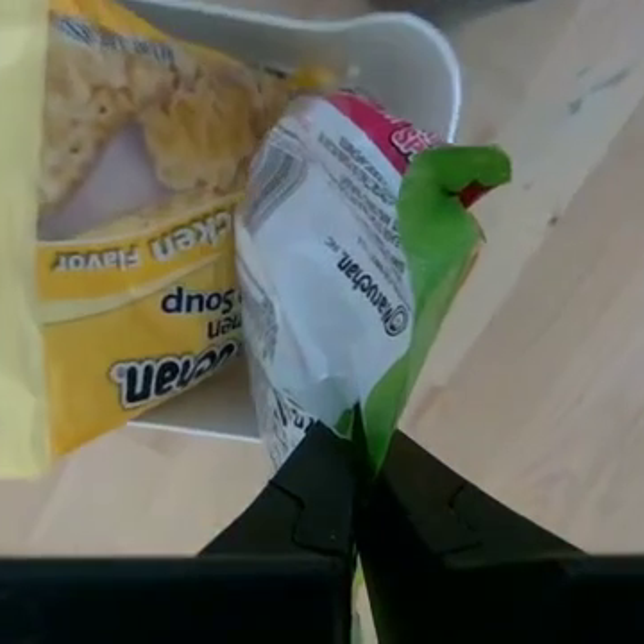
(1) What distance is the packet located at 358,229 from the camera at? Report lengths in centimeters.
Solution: 9.7
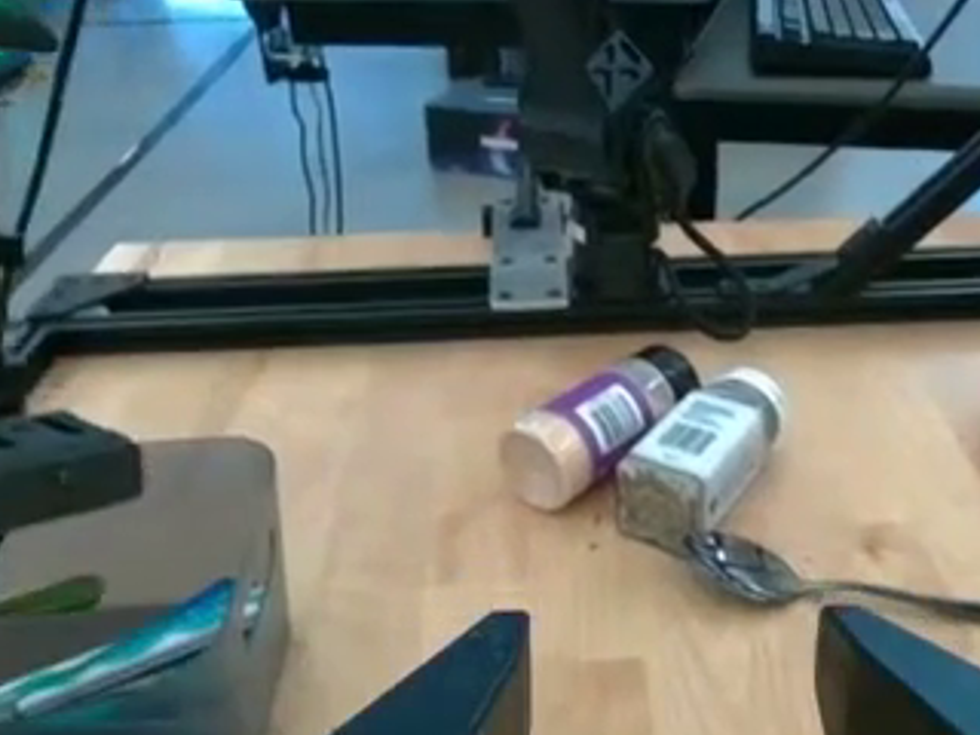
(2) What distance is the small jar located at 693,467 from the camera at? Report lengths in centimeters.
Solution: 44.7
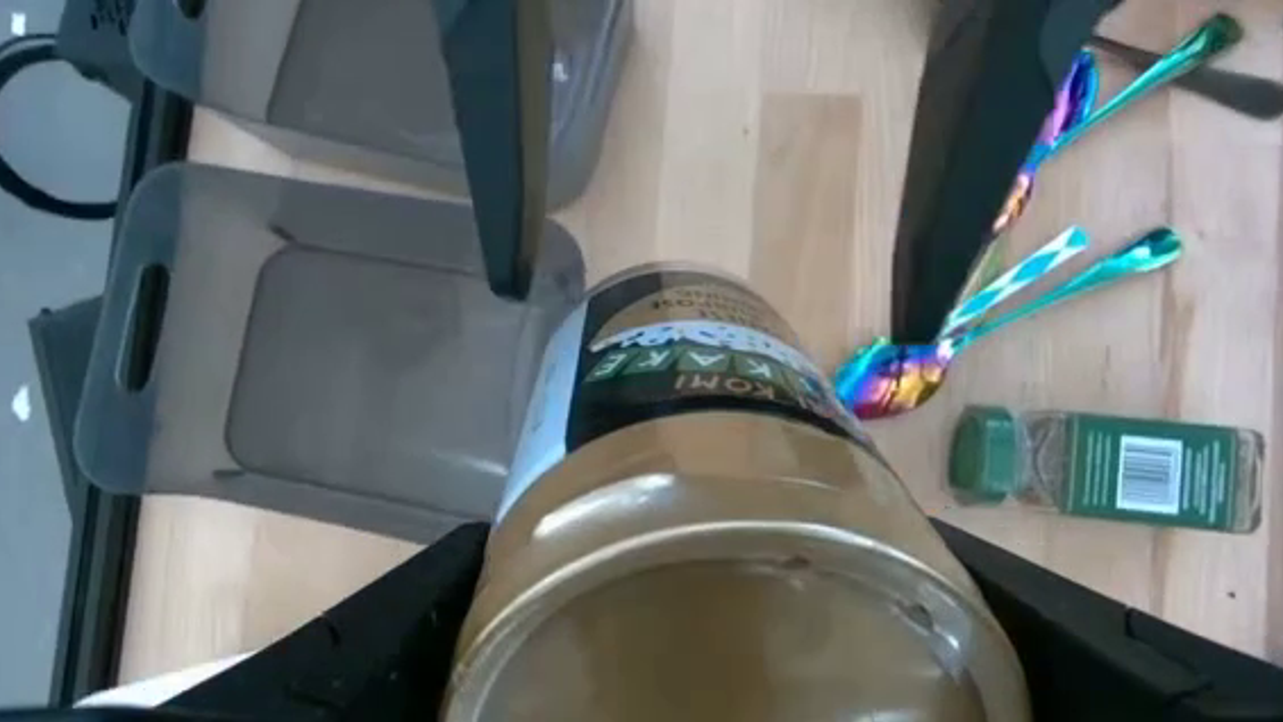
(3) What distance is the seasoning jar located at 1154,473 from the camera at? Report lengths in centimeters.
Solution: 28.4
